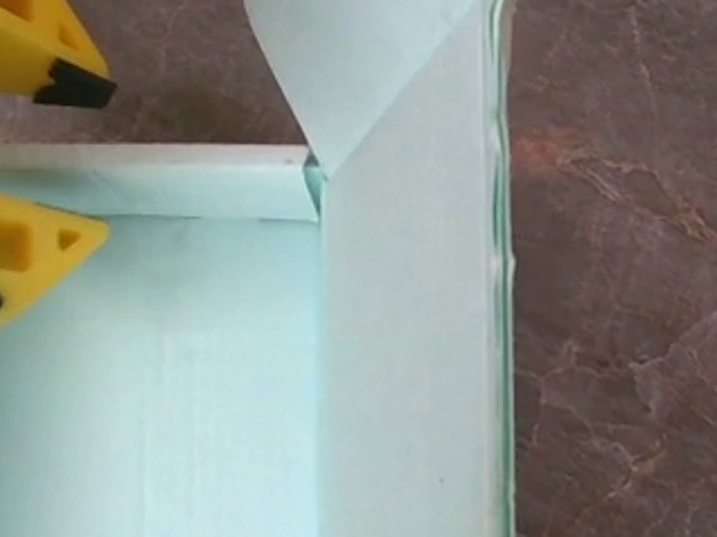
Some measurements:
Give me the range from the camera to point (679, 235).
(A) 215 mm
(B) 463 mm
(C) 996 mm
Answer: A
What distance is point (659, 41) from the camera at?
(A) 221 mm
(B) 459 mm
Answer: A
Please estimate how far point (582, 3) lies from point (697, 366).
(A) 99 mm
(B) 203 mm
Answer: A
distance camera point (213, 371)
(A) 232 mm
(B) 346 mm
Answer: A
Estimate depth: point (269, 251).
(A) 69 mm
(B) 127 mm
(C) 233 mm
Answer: C
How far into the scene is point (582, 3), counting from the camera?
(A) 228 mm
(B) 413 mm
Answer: A
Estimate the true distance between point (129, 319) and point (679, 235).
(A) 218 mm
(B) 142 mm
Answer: B
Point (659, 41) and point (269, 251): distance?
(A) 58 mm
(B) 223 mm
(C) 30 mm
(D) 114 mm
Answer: D
